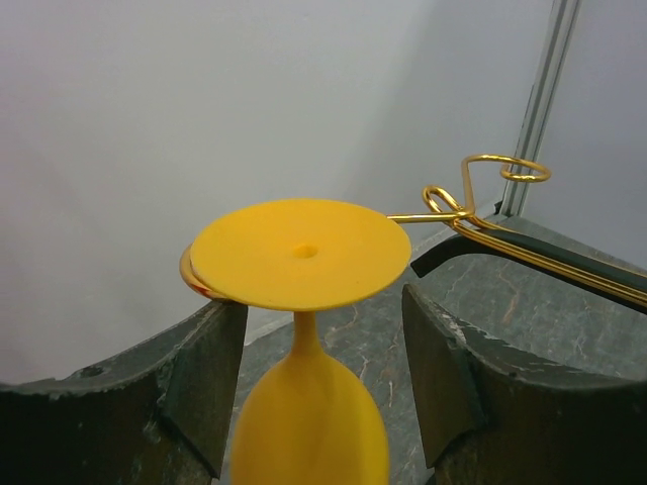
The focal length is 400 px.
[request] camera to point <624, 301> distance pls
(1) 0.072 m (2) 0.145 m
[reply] 2
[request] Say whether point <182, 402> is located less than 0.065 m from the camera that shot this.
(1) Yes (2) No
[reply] 2
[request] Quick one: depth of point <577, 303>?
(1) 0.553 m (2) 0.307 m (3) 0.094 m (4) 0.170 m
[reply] 1
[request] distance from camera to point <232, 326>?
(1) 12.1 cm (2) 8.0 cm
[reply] 1
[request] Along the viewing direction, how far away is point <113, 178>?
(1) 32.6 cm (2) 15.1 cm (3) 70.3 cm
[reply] 1
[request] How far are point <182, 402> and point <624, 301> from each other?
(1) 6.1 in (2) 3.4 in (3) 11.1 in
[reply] 1
